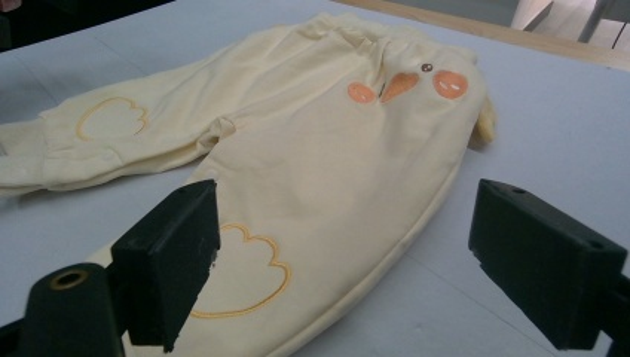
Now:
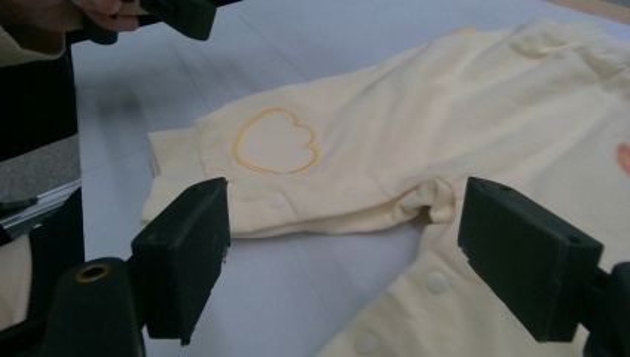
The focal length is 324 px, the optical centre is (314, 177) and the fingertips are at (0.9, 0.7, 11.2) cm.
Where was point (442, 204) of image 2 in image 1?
[226, 134]
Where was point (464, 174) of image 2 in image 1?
[245, 114]
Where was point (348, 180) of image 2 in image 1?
[166, 134]
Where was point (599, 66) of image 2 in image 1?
[351, 39]
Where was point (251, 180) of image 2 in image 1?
[87, 145]
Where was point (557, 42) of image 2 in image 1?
[328, 27]
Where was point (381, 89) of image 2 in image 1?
[199, 74]
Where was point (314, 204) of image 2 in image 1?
[136, 152]
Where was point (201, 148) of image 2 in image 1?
[45, 131]
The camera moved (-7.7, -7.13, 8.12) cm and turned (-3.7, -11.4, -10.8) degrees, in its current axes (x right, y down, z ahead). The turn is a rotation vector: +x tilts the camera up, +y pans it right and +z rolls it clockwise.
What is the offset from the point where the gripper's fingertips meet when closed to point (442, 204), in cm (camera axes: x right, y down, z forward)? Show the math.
Match in image 1: (226, 134)
Lens distortion: small
Without the rotation = (226, 134) rotated by (3.7, 11.4, 10.8) degrees = (303, 105)
Disparity in x = 303 - 442 = -139 px
Pixels from centre = 303 - 314 = -11 px
Depth = (focal length · move right - pixels from centre · move ahead) / disparity = (324 · (-7.7) - (-11) · 8.12) / (-139) = (-2494.8 - (-89.32)) / (-139) = -2405.48 / (-139) = 17.3 cm
Right of the camera = (x - centre x) · depth / focal length = (442 - 314) · 17.3 / 324 = 6.8 cm
Down from the camera = (y - centre y) · depth / focal length = (204 - 177) · 17.3 / 324 = 1.4 cm
Offset = (right, down, depth) - fingertips = (6.8, 1.4, 17.3) - (0.9, 0.7, 11.2) = (5.9, 0.7, 6.1) cm
Between the fingers? no
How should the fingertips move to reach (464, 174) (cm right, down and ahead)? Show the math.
Match in image 1: (245, 114)
Lens distortion: small
Without the rotation = (245, 114) rotated by (3.7, 11.4, 10.8) degrees = (324, 88)
Disparity in x = 324 - 464 = -140 px
Pixels from centre = 324 - 314 = 10 px
Depth = (focal length · move right - pixels from centre · move ahead) / disparity = (324 · (-7.7) - 10 · 8.12) / (-140) = (-2494.8 - 81.2) / (-140) = -2576 / (-140) = 18.4 cm
Right of the camera = (x - centre x) · depth / focal length = (464 - 314) · 18.4 / 324 = 8.5 cm
Down from the camera = (y - centre y) · depth / focal length = (174 - 177) · 18.4 / 324 = -0.2 cm
Offset = (right, down, depth) - fingertips = (8.5, -0.2, 18.4) - (0.9, 0.7, 11.2) = (7.6, -0.9, 7.2) cm
Between the fingers? no
